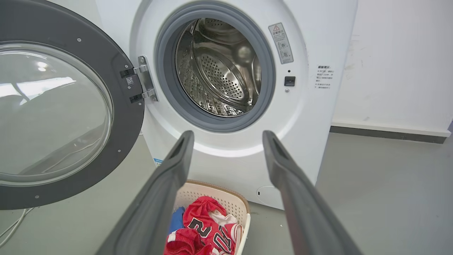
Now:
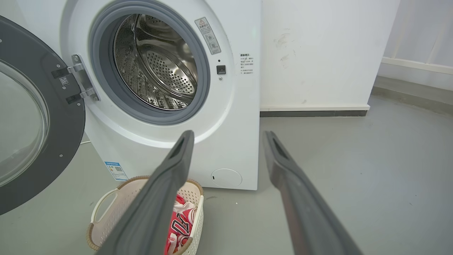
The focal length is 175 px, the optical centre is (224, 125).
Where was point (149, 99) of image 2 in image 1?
[199, 102]
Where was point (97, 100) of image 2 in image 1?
[156, 100]
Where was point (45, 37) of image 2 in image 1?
[117, 37]
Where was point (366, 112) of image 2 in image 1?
[445, 139]
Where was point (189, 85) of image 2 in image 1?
[238, 90]
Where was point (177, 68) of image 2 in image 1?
[229, 72]
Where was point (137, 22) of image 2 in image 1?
[196, 25]
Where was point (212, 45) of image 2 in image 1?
[284, 53]
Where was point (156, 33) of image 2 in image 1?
[213, 36]
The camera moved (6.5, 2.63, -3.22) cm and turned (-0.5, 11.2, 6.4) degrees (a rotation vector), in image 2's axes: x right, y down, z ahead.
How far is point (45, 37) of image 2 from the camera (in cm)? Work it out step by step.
In image 1: (117, 37)
Lens distortion: too large to triangulate
Depth ≈ 43.7 cm
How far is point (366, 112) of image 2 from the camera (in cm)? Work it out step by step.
In image 1: (445, 139)
Lens distortion: too large to triangulate
Depth ≈ 105.8 cm
